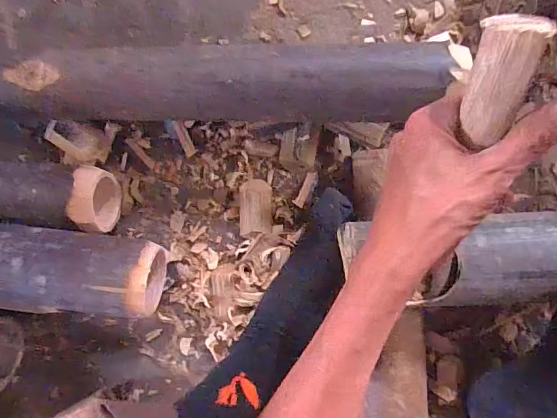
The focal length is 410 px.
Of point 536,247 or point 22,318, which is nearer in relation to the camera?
point 536,247

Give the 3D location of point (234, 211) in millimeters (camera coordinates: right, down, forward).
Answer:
(-50, 3, 456)

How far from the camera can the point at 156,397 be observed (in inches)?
19.14

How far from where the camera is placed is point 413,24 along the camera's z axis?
41.6 centimetres

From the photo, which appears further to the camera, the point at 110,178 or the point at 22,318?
the point at 22,318

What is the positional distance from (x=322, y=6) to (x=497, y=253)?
0.298 m

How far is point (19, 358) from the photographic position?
478mm

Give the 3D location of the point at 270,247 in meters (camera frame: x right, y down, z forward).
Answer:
(-0.010, 0.043, 0.452)

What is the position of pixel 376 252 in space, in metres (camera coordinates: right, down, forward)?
(0.056, 0.025, 0.238)

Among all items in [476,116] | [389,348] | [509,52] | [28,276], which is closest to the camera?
[509,52]

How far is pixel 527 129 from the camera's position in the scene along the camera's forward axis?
234mm

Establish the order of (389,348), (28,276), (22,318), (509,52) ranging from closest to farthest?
1. (509,52)
2. (28,276)
3. (389,348)
4. (22,318)

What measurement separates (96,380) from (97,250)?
0.784 ft

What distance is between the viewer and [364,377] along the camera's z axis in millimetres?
237

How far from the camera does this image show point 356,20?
0.431 m

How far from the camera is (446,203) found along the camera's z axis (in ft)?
0.748

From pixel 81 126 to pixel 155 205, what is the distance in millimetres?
118

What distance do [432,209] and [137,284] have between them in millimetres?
240

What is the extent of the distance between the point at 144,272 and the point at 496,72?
290 millimetres

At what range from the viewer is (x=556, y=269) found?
34.4 centimetres

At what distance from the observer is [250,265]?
0.448 meters

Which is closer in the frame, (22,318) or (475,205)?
(475,205)

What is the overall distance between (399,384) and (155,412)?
0.284m
